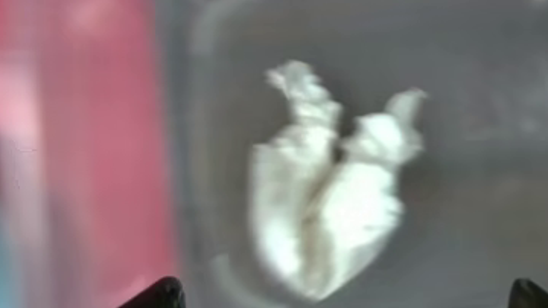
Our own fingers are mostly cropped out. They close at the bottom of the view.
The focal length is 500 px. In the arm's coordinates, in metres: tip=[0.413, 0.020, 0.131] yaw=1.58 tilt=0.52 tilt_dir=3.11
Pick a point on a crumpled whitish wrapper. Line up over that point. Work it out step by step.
Crumpled whitish wrapper: at (328, 206)
Spot straight below the gripper: (339, 227)
Gap right in the image: about -0.005 m
Gap up in the image: about 0.008 m
Image right, in the arm's axes = (cos(yaw), sin(yaw)) = (cos(1.58), sin(1.58)) = (-0.009, 1.000)
Image up, in the arm's axes = (-sin(yaw), cos(yaw)) = (-1.000, -0.009)
Move = gap right * image right + gap up * image up = -0.005 * (-0.009, 1.000) + 0.008 * (-1.000, -0.009) = (-0.008, -0.005) m
Goal = tip + move = (0.413, 0.020) + (-0.008, -0.005) = (0.405, 0.015) m
Length of the move = sqrt((-0.008)^2 + (-0.005)^2) = 0.009 m
Lined up to begin with (within 0.02 m)? 0.009 < 0.02, so yes
